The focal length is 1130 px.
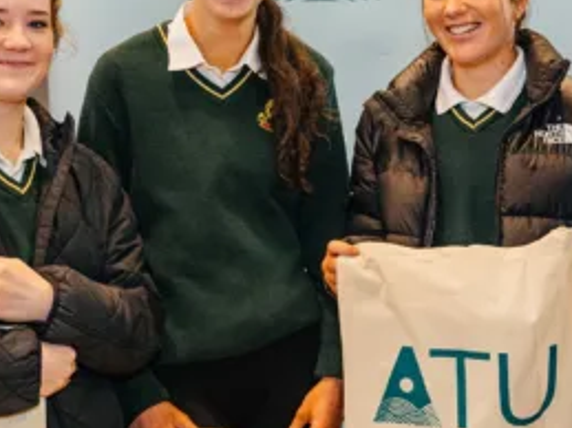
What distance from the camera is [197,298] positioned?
211cm

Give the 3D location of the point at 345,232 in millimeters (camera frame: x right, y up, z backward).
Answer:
(117, -37, -2216)

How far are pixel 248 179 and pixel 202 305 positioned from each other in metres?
0.25

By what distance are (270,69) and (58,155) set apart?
45 cm

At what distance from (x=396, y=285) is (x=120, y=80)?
0.67m

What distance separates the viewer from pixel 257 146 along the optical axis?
83.8 inches

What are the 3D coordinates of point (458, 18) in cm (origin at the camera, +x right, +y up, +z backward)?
(30, 34, -194)

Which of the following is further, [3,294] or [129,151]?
[129,151]

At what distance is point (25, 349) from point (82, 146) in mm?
371

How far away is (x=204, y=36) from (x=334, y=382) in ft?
2.29

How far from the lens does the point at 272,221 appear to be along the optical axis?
2.15 metres

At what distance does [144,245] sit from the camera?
84.1 inches

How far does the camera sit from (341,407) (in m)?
2.18

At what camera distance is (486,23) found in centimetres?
194

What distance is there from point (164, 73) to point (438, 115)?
522 mm

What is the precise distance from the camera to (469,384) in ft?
6.19

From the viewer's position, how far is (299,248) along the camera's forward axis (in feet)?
7.16

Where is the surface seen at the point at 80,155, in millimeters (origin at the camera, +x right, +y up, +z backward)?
(-340, 98, -1931)

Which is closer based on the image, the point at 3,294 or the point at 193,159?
the point at 3,294

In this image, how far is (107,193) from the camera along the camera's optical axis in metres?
1.95
